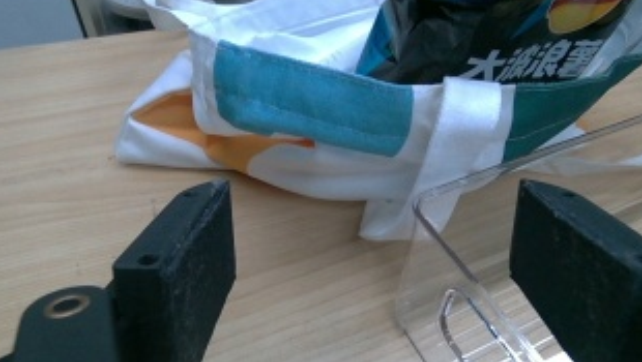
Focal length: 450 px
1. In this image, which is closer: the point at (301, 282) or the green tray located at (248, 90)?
Can't see any green tray
2. Find a crisp packet. Give the pixel, then the depth in cm.
(518, 7), 18.9 cm
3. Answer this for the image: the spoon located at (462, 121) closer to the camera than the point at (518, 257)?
Not in frame
4. Distance of the point at (154, 305) from the lens? Answer in cm.
About 6.8 cm
